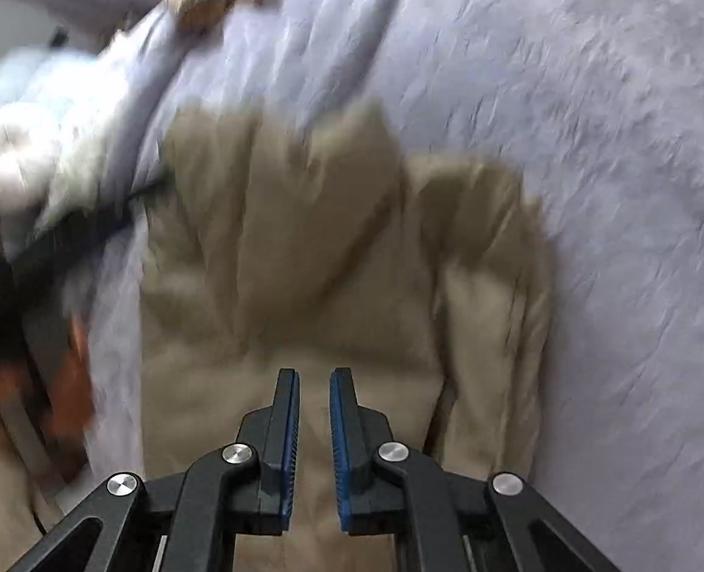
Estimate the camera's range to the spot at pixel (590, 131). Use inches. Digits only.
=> 8
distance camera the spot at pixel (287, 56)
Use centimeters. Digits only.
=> 37
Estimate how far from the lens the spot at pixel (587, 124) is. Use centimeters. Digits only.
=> 20
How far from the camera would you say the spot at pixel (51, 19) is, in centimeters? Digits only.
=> 112
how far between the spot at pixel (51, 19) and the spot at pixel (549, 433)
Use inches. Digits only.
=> 96
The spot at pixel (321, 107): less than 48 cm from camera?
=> yes
